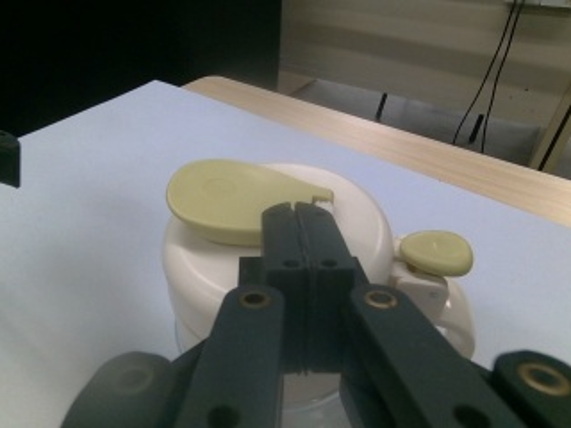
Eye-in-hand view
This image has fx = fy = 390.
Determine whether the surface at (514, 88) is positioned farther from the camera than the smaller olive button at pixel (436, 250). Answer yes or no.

Yes

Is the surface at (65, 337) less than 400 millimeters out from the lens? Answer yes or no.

Yes

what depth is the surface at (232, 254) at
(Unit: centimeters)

Roughly 10.1 centimeters

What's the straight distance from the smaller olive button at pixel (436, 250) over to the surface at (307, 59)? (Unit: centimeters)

Roughly 164.9 centimeters

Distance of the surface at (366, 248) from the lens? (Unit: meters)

Roughly 0.121 meters

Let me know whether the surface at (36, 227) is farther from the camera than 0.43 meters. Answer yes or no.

No

